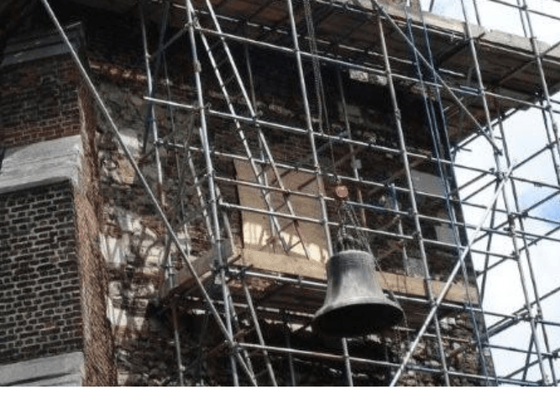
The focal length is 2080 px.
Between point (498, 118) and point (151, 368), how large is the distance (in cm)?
602

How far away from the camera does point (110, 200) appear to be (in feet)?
70.5

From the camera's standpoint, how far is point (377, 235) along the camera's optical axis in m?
23.1

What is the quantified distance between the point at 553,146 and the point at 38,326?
23.8 ft

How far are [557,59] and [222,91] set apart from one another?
4.74 m

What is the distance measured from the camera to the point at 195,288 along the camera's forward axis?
815 inches

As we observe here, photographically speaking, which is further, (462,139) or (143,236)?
(462,139)

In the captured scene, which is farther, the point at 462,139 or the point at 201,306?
the point at 462,139

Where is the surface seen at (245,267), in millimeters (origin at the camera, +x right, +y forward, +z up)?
(-333, 20141, -556)

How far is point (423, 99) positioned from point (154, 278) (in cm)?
507

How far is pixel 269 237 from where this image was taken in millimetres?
22266

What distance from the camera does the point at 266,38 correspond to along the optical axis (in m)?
23.5

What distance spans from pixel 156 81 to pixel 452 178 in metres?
4.04

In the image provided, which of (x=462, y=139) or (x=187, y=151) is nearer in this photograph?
(x=187, y=151)

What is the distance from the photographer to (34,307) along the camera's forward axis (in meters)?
20.2

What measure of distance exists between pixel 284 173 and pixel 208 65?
1.53 m

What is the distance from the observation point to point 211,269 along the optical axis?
66.5 feet

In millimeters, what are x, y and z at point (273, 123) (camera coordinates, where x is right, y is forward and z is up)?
(-74, 23078, 963)

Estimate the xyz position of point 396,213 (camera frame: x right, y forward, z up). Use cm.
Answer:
(129, 2301, -4)

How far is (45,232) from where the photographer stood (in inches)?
808

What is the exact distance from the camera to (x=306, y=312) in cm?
2162
